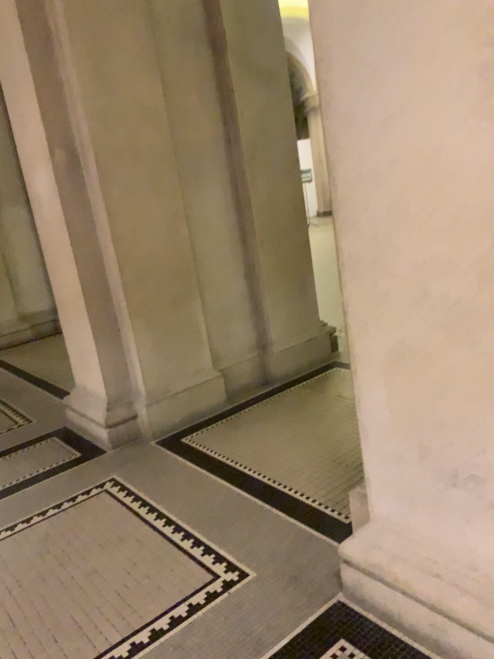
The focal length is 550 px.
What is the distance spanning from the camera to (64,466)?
329 cm

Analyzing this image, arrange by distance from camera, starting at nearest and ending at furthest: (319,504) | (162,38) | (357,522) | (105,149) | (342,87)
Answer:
(342,87) < (357,522) < (319,504) < (105,149) < (162,38)

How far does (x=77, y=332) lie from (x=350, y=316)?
7.87 feet

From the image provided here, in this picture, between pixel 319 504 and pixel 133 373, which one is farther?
pixel 133 373

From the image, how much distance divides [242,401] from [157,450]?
785mm

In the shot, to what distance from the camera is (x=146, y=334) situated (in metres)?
3.40

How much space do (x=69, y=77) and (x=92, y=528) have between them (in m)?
2.40

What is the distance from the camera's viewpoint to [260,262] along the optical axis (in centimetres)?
399

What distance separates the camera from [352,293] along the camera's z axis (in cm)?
163

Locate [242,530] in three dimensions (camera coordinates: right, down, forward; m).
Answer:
(-0.02, 0.90, 2.38)

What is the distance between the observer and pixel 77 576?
2.25 metres

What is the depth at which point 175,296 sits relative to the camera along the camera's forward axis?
3525 millimetres

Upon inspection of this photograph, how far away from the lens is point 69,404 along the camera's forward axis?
3701 millimetres

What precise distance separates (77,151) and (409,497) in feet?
8.44

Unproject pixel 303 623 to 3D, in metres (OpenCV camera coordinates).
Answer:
(0.19, 0.99, 1.80)

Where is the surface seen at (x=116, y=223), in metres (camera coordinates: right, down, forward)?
(-0.77, -0.58, 3.26)

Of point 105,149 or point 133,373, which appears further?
point 133,373

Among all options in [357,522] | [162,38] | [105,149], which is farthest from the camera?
[162,38]

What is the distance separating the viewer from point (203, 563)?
220 cm

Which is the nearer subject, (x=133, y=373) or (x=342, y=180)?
(x=342, y=180)

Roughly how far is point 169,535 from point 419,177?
1836 mm

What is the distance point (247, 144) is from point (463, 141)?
8.99ft

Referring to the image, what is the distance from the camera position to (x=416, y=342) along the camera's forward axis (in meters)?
1.50
